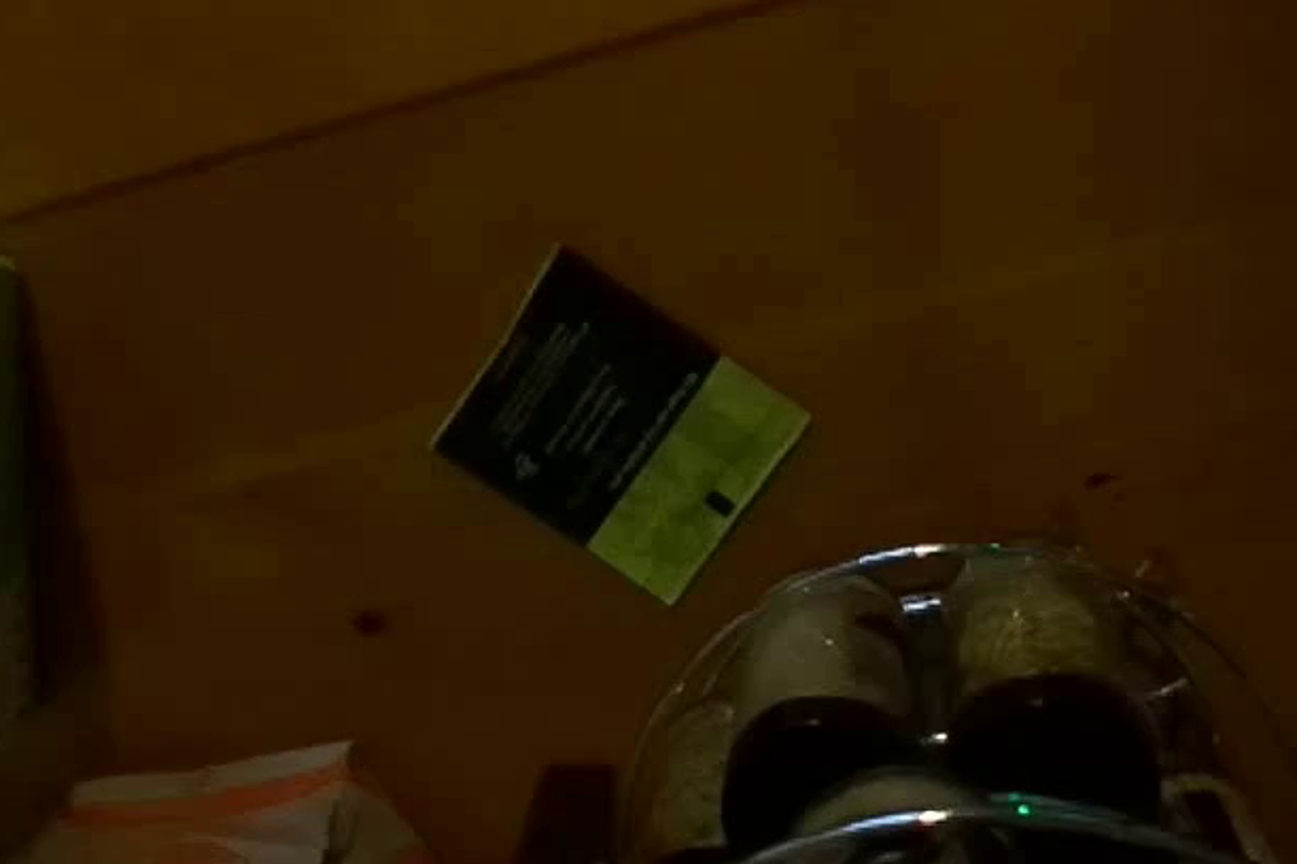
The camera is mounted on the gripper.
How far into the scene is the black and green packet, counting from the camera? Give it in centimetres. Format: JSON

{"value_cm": 40.8}

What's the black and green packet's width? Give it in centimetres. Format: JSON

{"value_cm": 7.6}

